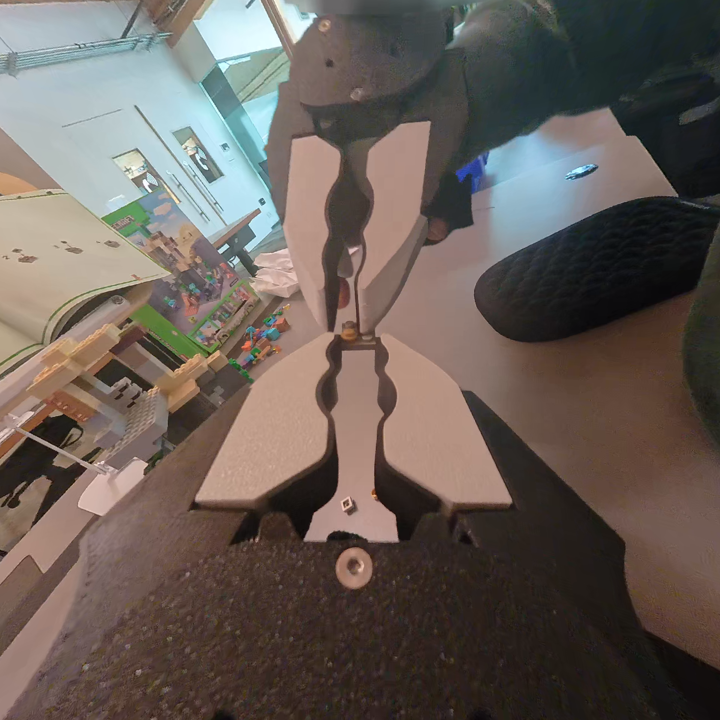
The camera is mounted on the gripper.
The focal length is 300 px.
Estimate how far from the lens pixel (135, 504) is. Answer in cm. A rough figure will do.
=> Somewhere near 6 cm.
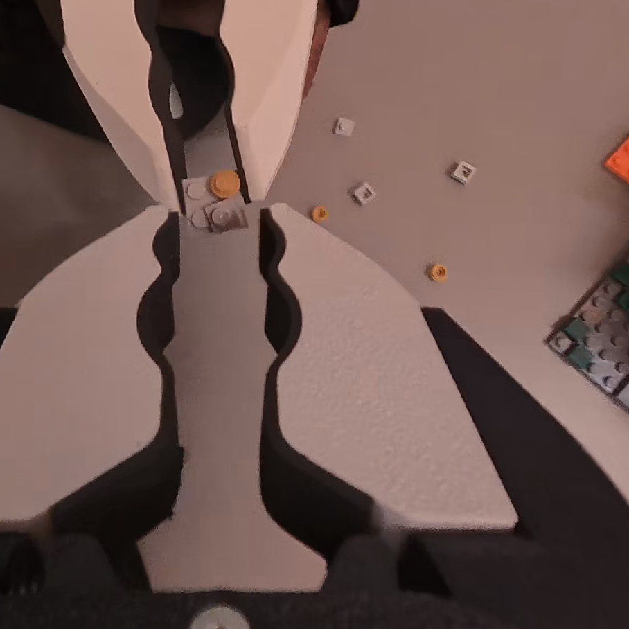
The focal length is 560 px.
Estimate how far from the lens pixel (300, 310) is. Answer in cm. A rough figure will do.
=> Somewhere near 10 cm.
